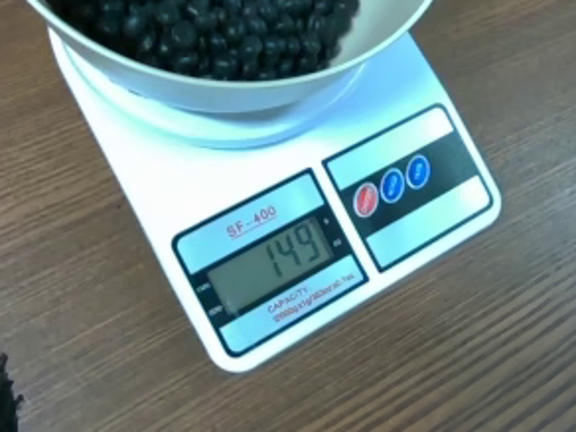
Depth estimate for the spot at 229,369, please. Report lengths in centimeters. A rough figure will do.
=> ~26 cm
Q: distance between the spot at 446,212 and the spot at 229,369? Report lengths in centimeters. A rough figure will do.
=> ~12 cm
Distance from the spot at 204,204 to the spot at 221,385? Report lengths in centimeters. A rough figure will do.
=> ~8 cm
